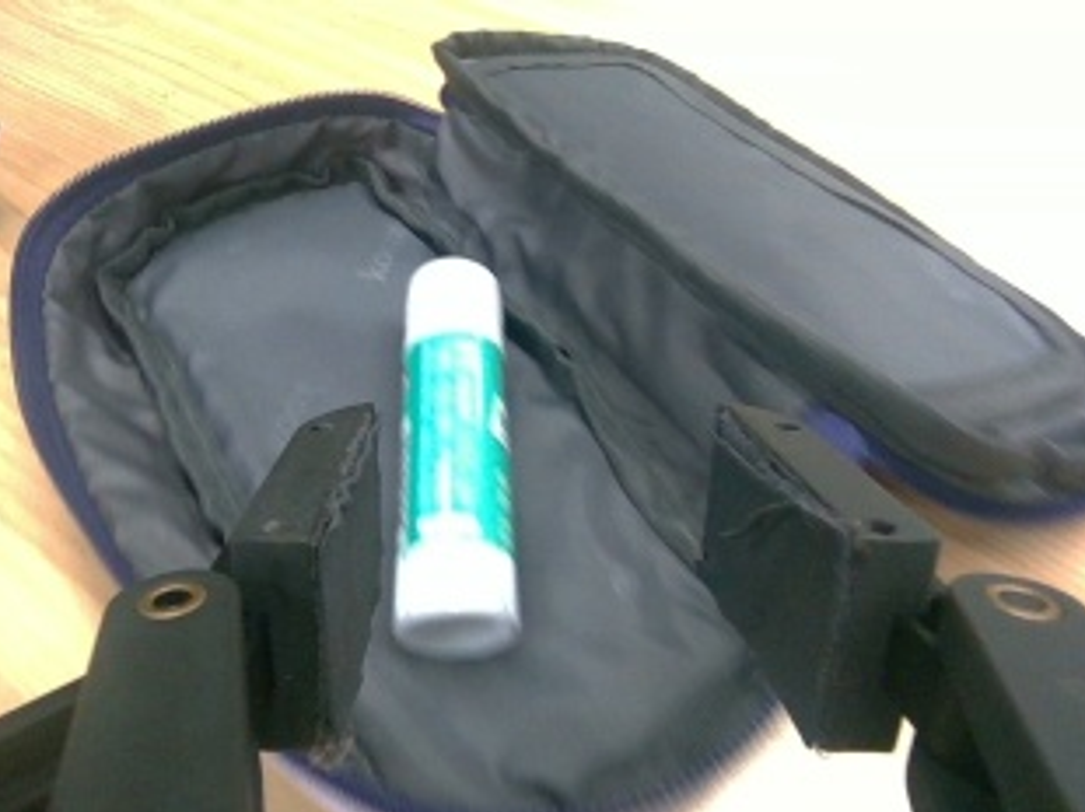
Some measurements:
Query: how wide is the glue stick, more than 0.4 inches?
Result: Yes.
Query: How far would I have to move to get from the pouch near (722, 278) to the glue stick near (453, 547) in a straight line in inches? Reply in plain English.
Result: I get 3.3 inches.
